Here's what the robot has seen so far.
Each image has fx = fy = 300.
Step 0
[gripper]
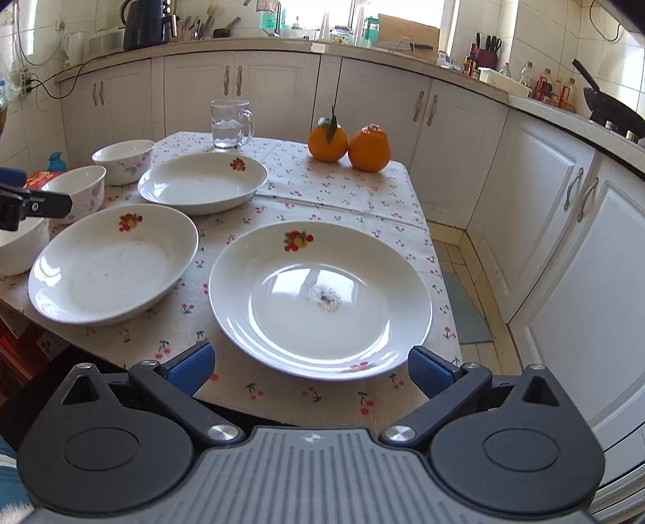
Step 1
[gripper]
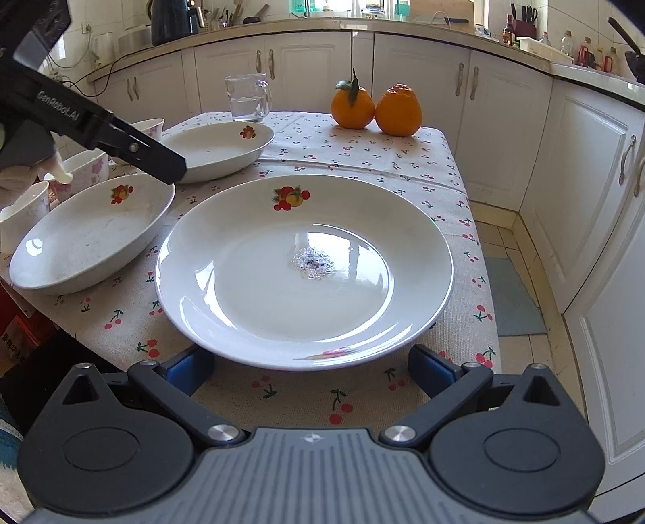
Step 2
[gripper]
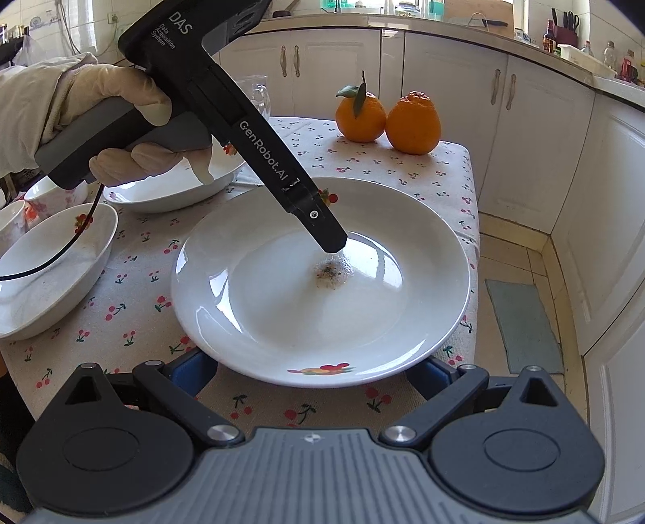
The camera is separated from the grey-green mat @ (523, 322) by 0.816 m.
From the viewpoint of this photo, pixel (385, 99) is 0.990 m away.
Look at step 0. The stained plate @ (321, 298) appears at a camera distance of 0.266 m.
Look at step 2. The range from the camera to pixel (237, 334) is 0.148 m.
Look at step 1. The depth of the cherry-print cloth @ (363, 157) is 0.375 m.
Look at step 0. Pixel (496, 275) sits 1.037 m from the camera.
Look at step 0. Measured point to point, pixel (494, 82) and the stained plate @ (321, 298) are 1.345 m apart.
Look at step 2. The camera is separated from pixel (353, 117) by 0.385 m.
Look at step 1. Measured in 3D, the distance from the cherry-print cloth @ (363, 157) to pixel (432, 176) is 0.095 m.
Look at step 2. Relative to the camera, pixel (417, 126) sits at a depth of 0.355 m.
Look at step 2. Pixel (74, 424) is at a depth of 0.048 m.
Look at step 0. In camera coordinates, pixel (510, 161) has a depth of 0.985 m.
